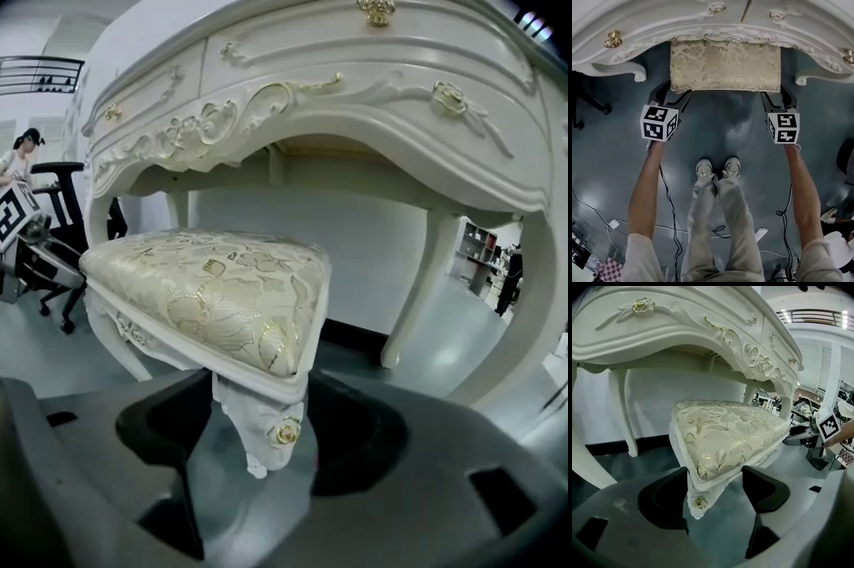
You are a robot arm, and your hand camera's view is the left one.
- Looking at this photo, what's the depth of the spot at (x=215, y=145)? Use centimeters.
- 13.7 cm.
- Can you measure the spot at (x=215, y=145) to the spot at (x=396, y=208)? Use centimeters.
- 50.8 cm.
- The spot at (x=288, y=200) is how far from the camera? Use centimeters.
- 52.7 cm.
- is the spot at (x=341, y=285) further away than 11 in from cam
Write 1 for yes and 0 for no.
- 1
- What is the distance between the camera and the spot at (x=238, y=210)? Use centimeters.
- 58.9 cm.
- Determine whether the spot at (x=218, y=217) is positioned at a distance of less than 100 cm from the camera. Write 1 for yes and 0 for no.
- 1
